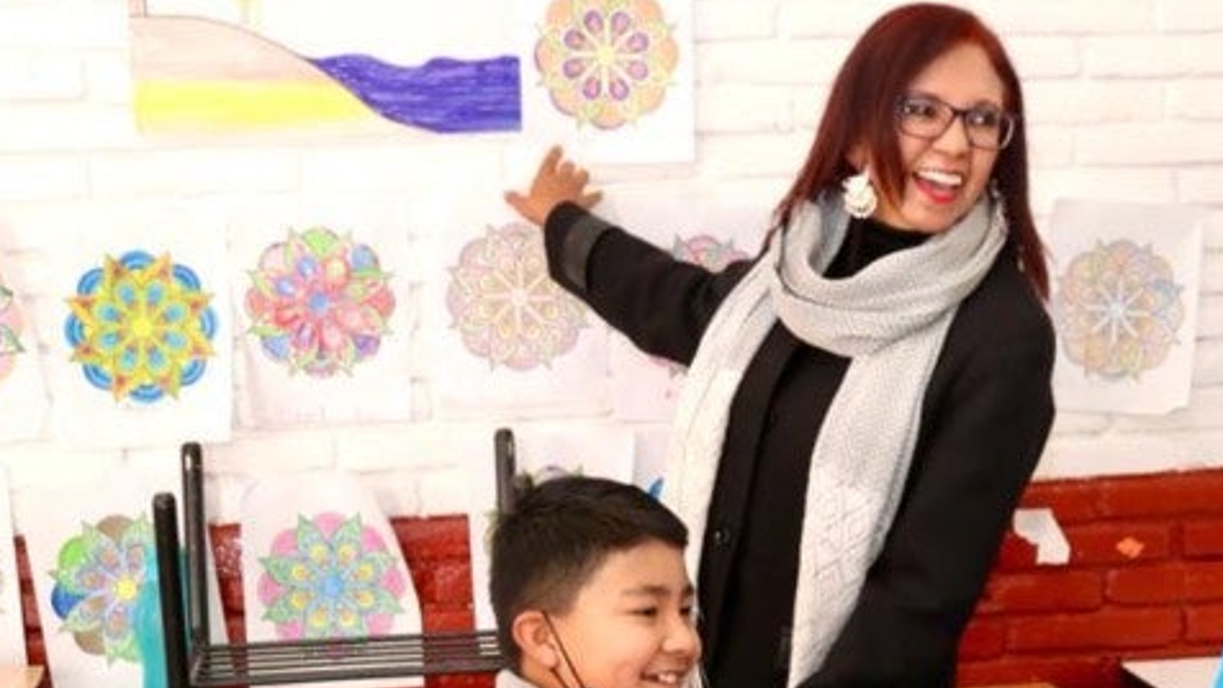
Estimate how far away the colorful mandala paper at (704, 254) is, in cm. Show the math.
Endpoints: (676, 239), (742, 261)
True size ~ 9.9 cm
Size in pixels = sqrt((742 - 676)**2 + (261 - 239)**2) = 70 px
Focal length ~ 2710 px
Distance from the camera = focal length * true size / size in pixels = 2710 * 9.9 / 70 = 383.3 cm
